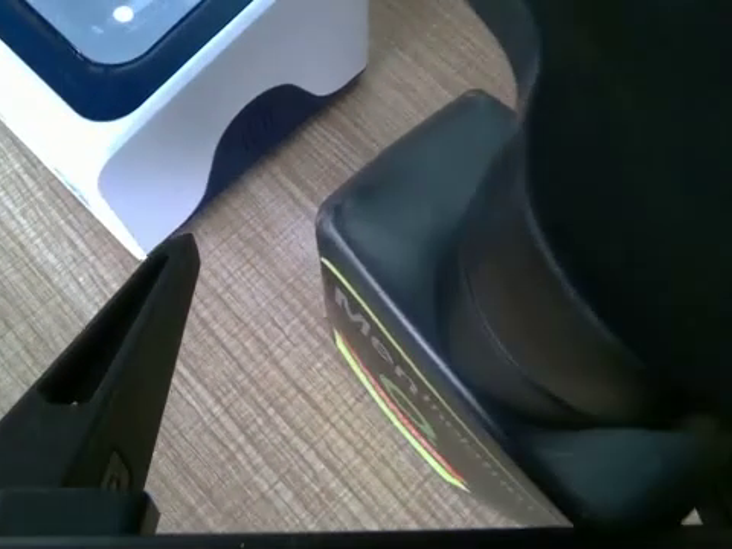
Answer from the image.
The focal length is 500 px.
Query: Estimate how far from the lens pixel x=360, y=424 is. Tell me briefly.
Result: It's roughly 155 millimetres from the lens.
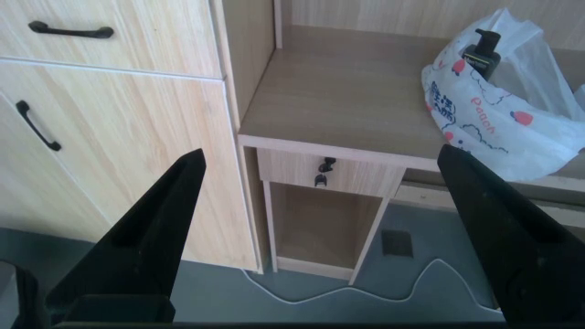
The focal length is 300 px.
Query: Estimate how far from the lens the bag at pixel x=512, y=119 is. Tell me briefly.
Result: It's roughly 440 millimetres from the lens.
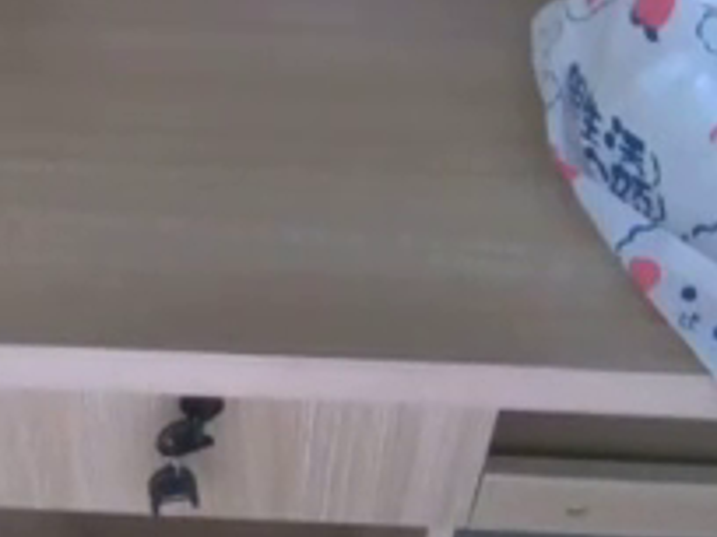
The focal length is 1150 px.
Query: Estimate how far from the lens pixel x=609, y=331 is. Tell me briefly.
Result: It's roughly 532 millimetres from the lens.
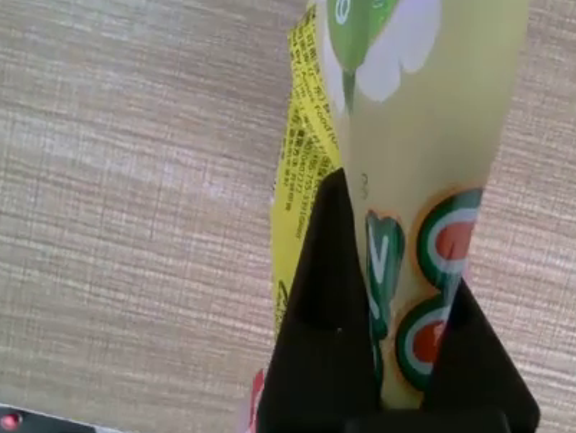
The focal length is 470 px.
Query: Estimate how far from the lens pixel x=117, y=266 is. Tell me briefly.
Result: It's roughly 215 millimetres from the lens.
